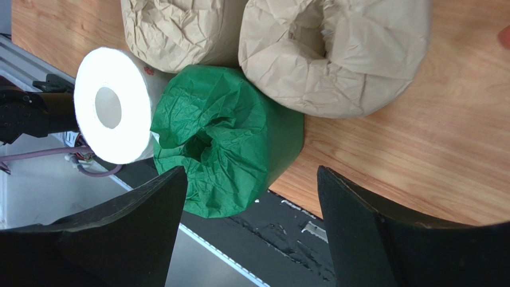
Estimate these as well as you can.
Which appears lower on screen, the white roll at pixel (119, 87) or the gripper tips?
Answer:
The gripper tips.
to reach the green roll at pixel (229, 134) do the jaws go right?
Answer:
No.
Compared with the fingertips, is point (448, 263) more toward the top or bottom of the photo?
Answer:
Bottom.
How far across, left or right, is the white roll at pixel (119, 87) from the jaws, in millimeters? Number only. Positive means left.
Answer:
114
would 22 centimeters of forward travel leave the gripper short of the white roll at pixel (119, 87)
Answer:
No.
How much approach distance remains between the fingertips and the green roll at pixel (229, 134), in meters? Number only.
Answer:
0.033
